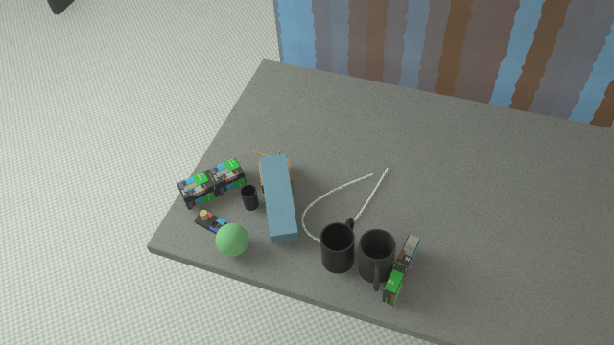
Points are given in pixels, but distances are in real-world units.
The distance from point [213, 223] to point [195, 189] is 8.5 cm.
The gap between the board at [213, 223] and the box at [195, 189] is 2.3 cm.
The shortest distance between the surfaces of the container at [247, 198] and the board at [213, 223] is 5.2 cm.
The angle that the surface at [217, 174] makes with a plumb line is 90 degrees.
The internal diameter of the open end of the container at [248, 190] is 3.2 cm.
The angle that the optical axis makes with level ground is 52 degrees.
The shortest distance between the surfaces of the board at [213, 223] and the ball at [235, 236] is 2.1 cm.
